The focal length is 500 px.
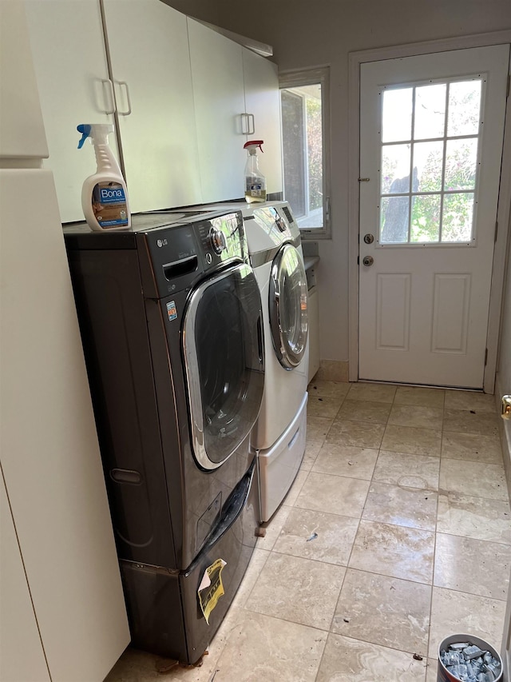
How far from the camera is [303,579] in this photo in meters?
1.75

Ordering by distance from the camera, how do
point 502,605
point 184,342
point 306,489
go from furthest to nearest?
point 306,489 → point 502,605 → point 184,342

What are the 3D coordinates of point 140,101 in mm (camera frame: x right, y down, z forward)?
(-392, -814, 1697)

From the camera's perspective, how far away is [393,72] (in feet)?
9.14

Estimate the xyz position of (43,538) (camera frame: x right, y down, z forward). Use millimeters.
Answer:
(-468, 435, 1102)

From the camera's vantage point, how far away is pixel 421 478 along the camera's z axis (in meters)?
2.29

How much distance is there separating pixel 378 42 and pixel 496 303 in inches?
63.7

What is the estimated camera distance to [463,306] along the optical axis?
3.01m

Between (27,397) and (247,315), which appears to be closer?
(27,397)

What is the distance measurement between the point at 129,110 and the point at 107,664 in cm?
165

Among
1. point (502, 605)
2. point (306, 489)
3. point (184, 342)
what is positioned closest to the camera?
point (184, 342)

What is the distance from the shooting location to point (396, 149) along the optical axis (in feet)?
9.50

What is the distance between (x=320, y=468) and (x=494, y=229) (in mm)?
1677

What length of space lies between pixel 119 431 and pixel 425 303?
2.32 m

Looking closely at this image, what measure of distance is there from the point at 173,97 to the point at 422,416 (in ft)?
6.86

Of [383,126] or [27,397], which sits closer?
[27,397]

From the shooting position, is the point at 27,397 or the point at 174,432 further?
the point at 174,432

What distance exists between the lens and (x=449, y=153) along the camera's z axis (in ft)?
9.20

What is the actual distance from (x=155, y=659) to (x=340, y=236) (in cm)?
246

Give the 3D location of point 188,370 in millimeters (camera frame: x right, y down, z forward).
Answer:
(-163, 72, 1218)

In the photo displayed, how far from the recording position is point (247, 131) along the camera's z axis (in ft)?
8.41

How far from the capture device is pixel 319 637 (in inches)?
60.2

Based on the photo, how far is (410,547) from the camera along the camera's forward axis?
6.14 ft
